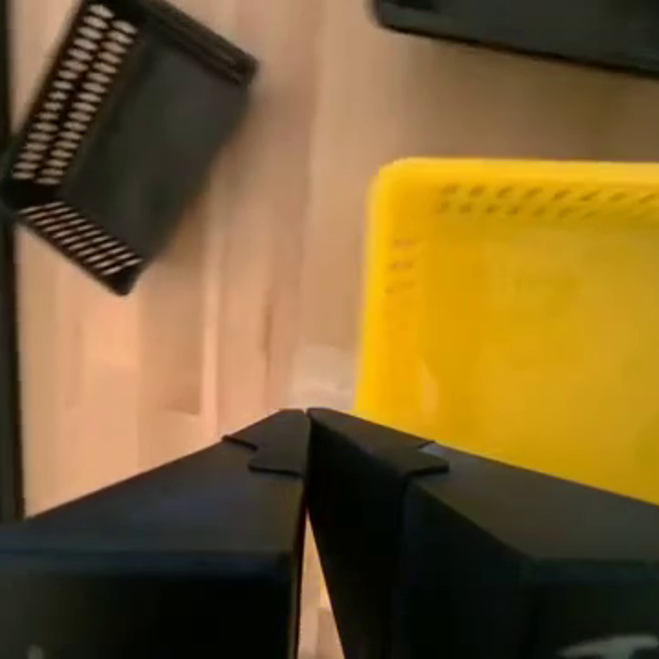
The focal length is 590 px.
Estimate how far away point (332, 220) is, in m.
0.374
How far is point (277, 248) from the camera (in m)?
0.387
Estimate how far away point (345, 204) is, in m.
0.370
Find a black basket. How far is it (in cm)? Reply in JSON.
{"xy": [140, 103], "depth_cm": 39.3}
